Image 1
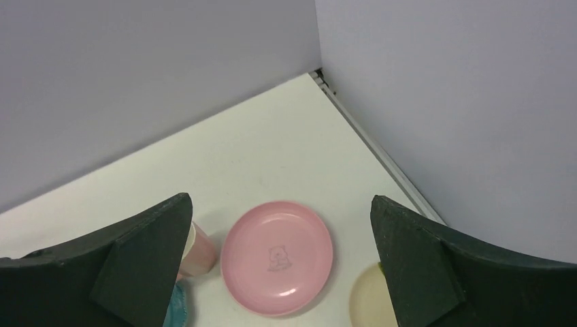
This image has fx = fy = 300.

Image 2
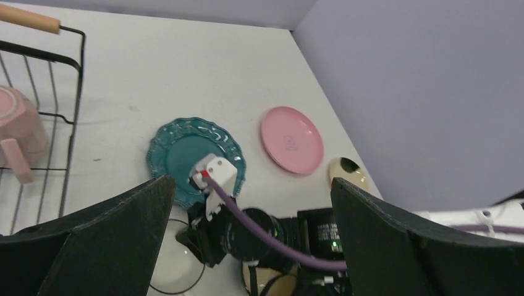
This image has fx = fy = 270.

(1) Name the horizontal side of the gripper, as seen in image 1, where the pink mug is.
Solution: Left
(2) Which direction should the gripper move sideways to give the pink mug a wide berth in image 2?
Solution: Right
